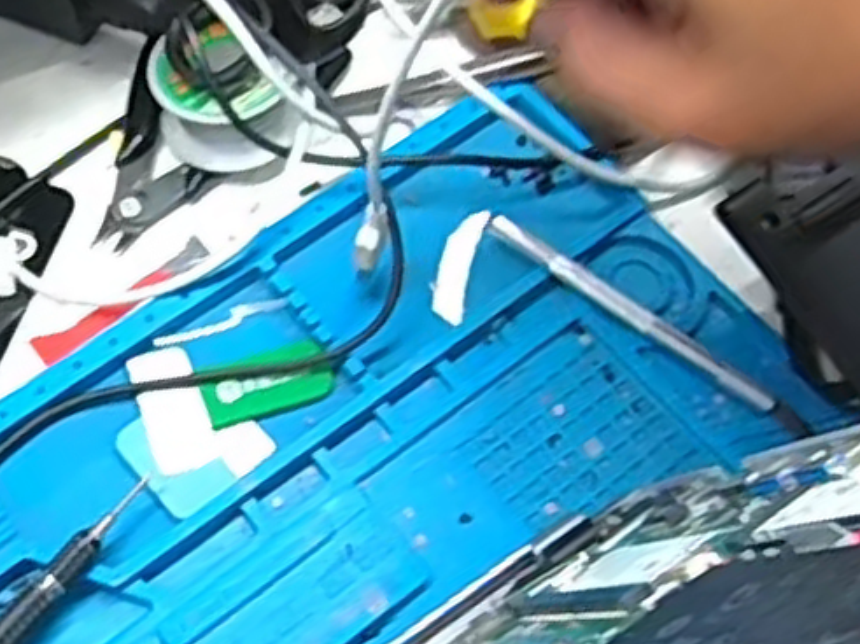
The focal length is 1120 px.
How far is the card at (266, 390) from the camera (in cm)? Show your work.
Opposite edges: (203, 404), (334, 362)
Physical size ≈ 4.7 cm
Size in pixels = √((334 - 203)² + (404 - 362)²) = 138 px
Depth = focal length × physical size / size in pixels = 1120 × 4.7 / 138 = 38.1 cm
